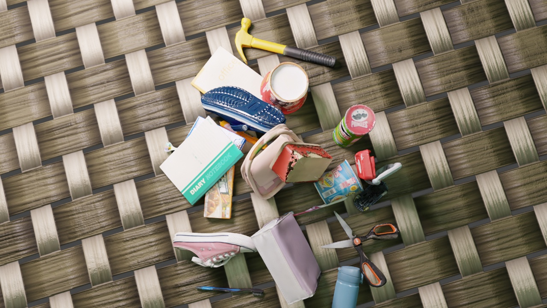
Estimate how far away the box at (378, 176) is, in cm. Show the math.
Opposite edges: (355, 154), (396, 171)
Physical size across the view ≈ 11.6 cm
Apparent size = √((396 - 355)² + (171 - 154)²) = 44 px
Focal length ≈ 390 px
Depth = focal length × physical size / apparent size = 390 × 11.6 / 44 = 102.8 cm
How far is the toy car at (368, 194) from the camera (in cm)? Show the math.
Opposite edges: (356, 208), (385, 182)
Physical size across the view ≈ 10.7 cm
Apparent size = √((385 - 356)² + (208 - 182)²) = 39 px
Depth = focal length × physical size / apparent size = 390 × 10.7 / 39 = 107.0 cm
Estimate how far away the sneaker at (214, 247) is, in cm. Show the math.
Opposite edges: (174, 247), (255, 247)
Physical size across the view ≈ 22.0 cm
Apparent size = 255 - 174 = 81 px
Depth = focal length × physical size / apparent size = 390 × 22.0 / 81 = 105.9 cm
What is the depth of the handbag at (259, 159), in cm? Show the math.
Opposite edges: (296, 134), (251, 188)
Physical size across the view ≈ 18.1 cm
Apparent size = √((296 - 251)² + (188 - 134)²) = 70 px
Depth = focal length × physical size / apparent size = 390 × 18.1 / 70 = 100.8 cm
